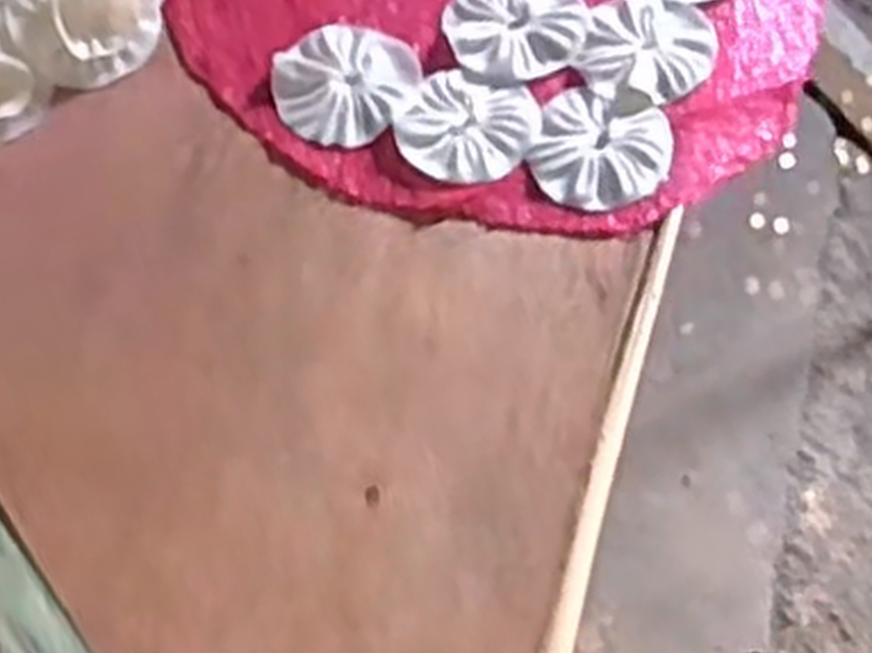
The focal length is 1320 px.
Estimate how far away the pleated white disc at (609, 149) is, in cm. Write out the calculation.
Edges: (525, 159), (673, 159)
Physical span ≈ 7.6 cm
Apparent span = 673 - 525 = 148 px
Depth = focal length · physical span / apparent span = 1320 · 7.6 / 148 = 67.8 cm
